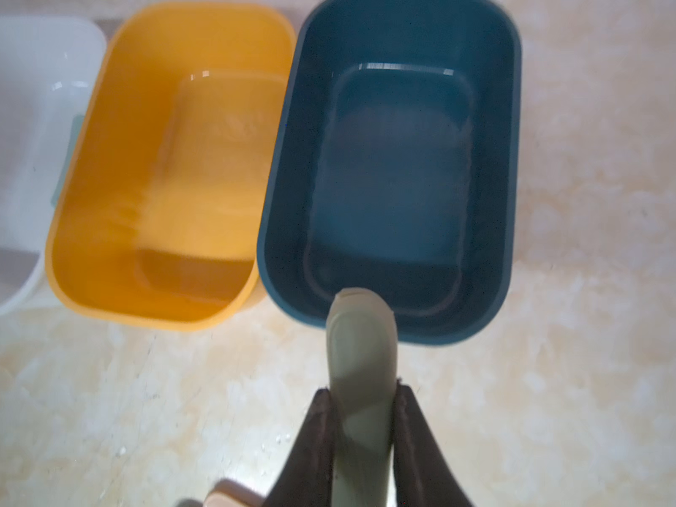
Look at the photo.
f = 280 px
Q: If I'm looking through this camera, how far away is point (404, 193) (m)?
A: Roughly 0.253 m from the viewpoint.
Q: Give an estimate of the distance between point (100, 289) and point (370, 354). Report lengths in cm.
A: Roughly 24.5 cm.
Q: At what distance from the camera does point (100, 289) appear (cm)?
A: Roughly 24.0 cm from the viewpoint.
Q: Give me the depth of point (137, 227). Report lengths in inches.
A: Close to 11.1 in.
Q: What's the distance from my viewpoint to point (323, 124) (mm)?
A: About 270 mm from the camera.
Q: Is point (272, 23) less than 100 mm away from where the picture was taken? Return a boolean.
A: false
